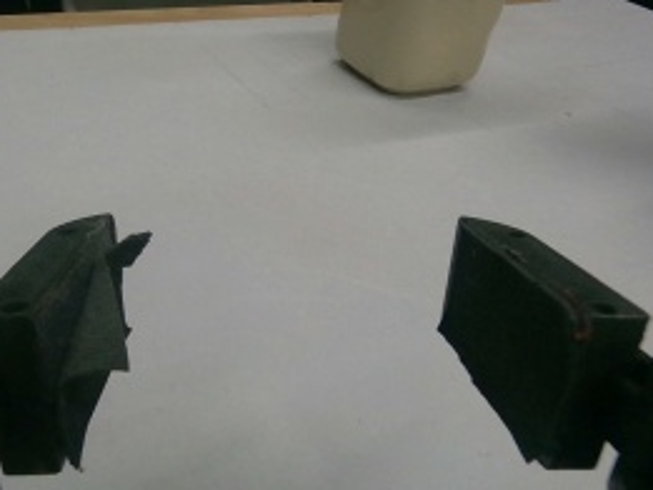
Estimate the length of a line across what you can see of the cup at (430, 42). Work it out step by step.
Physical size ≈ 9.5 cm
Edge pixels: (336, 42), (486, 42)
Apparent size = 486 − 336 = 150 px
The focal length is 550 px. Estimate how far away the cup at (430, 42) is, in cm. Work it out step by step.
Distance = focal length × physical size / apparent size = 550 × 9.5 / 150 = 34.8 cm
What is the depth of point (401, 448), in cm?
15.8
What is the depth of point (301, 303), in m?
0.199
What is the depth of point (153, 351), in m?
0.176
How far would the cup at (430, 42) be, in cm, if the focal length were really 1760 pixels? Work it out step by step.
Distance = focal length × physical size / apparent size = 1760 × 9.5 / 150 = 111.5 cm
